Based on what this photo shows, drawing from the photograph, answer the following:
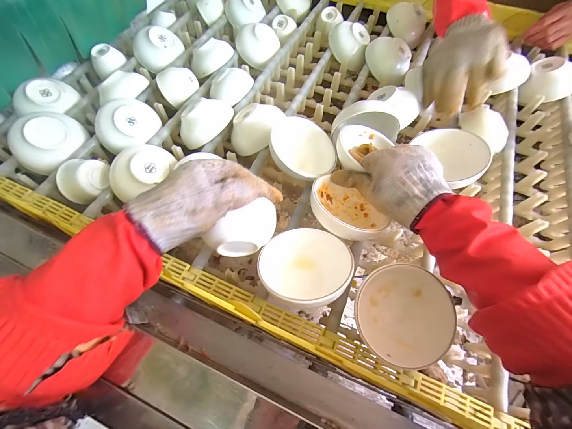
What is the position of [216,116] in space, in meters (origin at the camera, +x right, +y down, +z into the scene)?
(-0.134, -0.189, 0.512)

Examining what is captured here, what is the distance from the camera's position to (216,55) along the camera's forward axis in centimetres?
59.0

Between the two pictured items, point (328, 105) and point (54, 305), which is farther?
point (328, 105)

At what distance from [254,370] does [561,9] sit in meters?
0.904

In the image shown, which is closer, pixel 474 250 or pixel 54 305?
pixel 54 305

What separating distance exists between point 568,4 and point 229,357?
3.056 ft

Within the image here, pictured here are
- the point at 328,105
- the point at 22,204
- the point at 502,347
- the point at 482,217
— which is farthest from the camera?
the point at 328,105

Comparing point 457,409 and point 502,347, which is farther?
point 457,409

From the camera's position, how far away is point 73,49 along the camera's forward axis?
1.892 feet

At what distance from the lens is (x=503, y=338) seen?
24.6cm

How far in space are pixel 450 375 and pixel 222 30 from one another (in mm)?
998

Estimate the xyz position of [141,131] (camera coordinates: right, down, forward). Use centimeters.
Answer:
(-26.8, -15.4, 49.2)

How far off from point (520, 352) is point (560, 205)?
384 mm

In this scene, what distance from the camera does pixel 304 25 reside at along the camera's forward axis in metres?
0.681

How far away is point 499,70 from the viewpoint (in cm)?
42.2

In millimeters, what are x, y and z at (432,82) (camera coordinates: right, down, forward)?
(258, -231, 465)

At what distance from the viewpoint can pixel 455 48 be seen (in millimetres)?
430

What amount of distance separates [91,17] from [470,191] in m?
0.834

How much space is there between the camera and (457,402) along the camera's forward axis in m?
0.303

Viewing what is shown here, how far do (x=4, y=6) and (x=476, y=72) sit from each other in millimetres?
764

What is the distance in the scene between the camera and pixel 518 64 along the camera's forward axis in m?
0.557

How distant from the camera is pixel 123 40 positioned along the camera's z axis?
67.5cm

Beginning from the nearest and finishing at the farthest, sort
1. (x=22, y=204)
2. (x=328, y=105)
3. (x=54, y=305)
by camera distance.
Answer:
(x=54, y=305) → (x=22, y=204) → (x=328, y=105)
